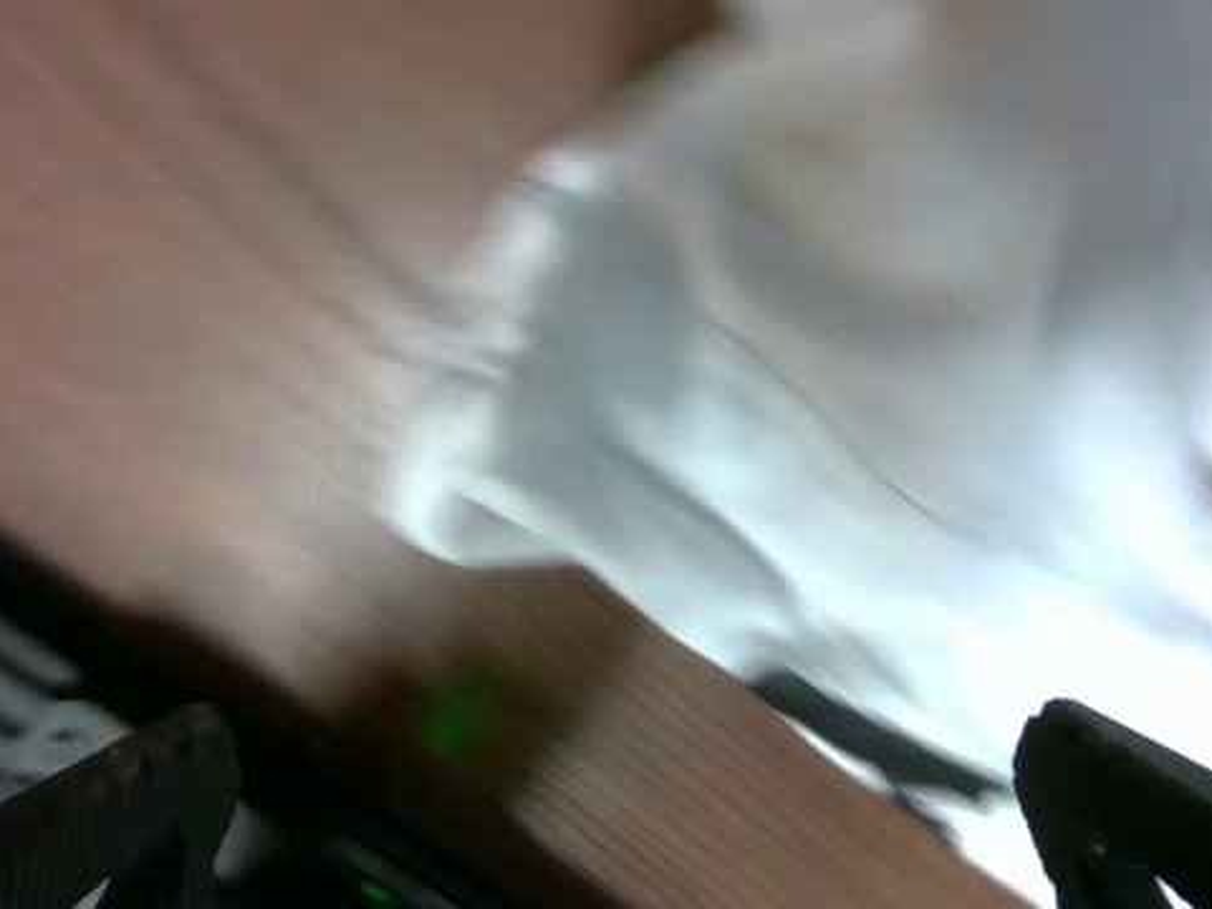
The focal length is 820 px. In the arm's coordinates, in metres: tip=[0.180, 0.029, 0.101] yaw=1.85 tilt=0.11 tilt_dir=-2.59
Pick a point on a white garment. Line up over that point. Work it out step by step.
White garment: pixel (935, 367)
Going straight down, the gripper lands at: (640, 430)
Offset right in the picture ≈ 0.070 m
Offset up in the picture ≈ 0.017 m
Picture right, in the arm's axes = (cos(yaw), sin(yaw)) = (cos(1.85), sin(1.85)) = (-0.276, 0.961)
Picture up, in the arm's axes = (-sin(yaw), cos(yaw)) = (-0.961, -0.276)
Move = offset right × picture right + offset up × picture up = 0.070 × (-0.276, 0.961) + 0.017 × (-0.961, -0.276) = (-0.036, 0.063) m
Goal = tip + move = (0.180, 0.029) + (-0.036, 0.063) = (0.144, 0.092) m
Length of the move = √((-0.036)² + 0.063²) = 0.073 m
Lined up already (within 0.02 m)? 0.073 ≥ 0.02, so no
